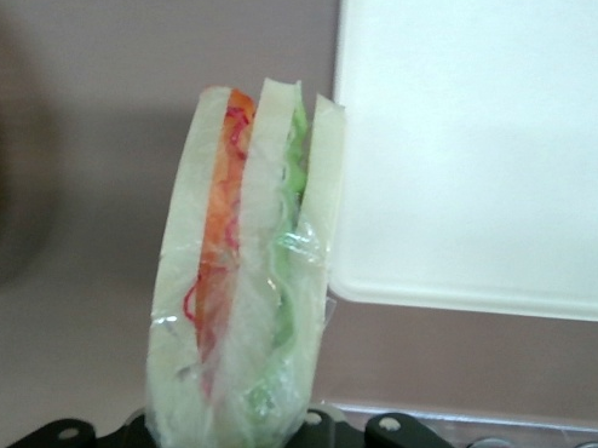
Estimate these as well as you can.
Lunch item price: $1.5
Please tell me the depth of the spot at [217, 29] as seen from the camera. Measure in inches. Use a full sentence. Measured from the camera, the spot at [217, 29] is 13.4 inches away.
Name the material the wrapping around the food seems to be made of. Clear plastic
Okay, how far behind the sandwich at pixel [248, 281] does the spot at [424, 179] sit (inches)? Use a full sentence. The depth of the spot at [424, 179] minus the depth of the sandwich at pixel [248, 281] comes out to 9.8 inches.
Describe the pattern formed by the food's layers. Pale, orange-red and green stripes
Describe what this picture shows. A wrapped sandwich with orange, red and green fillings is held by a dark gripper beside a white tray on a greyish-brown surface.
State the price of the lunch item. The lunch item costs $1.5.
